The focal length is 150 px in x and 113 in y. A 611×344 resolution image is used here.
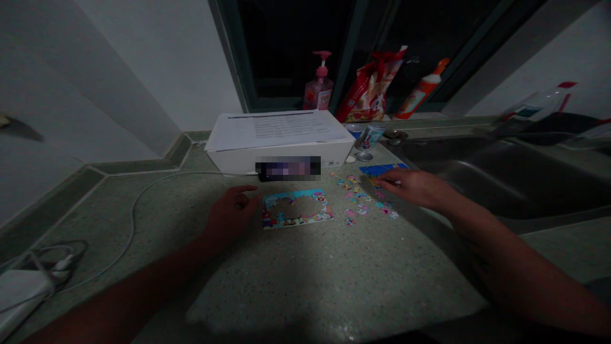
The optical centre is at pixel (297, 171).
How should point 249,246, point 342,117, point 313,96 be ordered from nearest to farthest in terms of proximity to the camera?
point 249,246
point 313,96
point 342,117

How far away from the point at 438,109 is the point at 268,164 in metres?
0.956

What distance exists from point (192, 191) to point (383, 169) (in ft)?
1.763

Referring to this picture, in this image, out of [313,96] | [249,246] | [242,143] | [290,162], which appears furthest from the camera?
[313,96]

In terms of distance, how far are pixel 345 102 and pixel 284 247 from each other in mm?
625

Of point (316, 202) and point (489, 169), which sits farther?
point (489, 169)

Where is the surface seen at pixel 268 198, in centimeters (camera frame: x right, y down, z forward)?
(-7.1, 8.8, 35.8)

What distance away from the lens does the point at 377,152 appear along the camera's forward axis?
502mm

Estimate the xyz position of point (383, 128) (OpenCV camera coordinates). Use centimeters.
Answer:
(25.5, -17.0, 44.0)

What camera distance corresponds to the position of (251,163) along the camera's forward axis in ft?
1.229

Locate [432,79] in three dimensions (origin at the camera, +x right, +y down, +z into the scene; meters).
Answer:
(0.452, -0.407, 0.494)

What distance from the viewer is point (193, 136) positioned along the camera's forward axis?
0.507 meters

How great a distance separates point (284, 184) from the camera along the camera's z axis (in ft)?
1.293

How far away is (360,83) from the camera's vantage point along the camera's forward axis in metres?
0.476

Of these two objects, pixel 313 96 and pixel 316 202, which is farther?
pixel 313 96

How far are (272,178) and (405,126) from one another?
0.687m

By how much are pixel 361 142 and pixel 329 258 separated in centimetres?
44.6

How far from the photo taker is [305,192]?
375 mm

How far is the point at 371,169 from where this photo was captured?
44.5 cm

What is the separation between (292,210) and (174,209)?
268mm

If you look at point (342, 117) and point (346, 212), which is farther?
point (342, 117)

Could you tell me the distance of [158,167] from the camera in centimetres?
39.4

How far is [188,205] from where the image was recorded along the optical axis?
0.346m
